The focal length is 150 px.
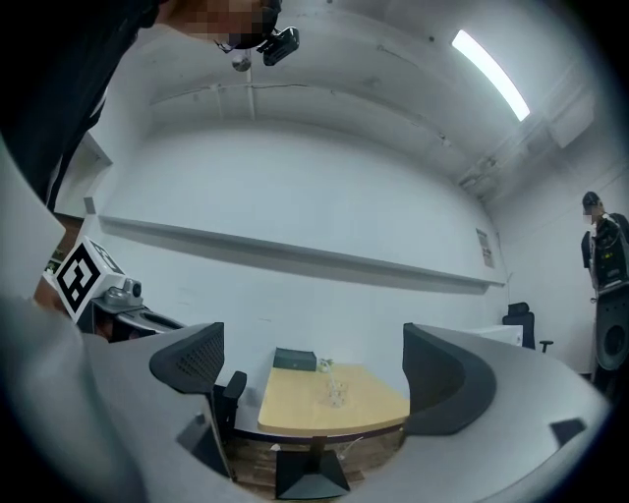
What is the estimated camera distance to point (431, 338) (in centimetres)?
5.4

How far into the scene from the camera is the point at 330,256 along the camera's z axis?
1.060 meters

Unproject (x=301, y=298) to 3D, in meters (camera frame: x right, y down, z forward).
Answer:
(-0.095, 0.323, 0.988)

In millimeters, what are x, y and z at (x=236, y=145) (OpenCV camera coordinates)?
(-756, -1012, 1155)

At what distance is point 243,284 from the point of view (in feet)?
3.122

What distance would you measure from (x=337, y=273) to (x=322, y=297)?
0.204m

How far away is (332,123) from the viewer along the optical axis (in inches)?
57.28

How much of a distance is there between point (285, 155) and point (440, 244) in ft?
5.481

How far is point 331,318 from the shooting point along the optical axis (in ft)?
3.187

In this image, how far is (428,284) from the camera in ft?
3.870

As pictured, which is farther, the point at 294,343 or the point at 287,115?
the point at 287,115

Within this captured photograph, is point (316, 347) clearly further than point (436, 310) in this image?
No

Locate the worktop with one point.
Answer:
[295,404]

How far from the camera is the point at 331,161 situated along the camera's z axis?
126.2 cm

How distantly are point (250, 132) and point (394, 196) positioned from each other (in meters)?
1.617

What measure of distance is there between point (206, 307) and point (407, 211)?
1.803 meters

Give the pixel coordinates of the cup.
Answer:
(337,393)

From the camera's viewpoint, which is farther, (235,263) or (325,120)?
(325,120)

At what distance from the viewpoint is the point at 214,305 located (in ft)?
2.857
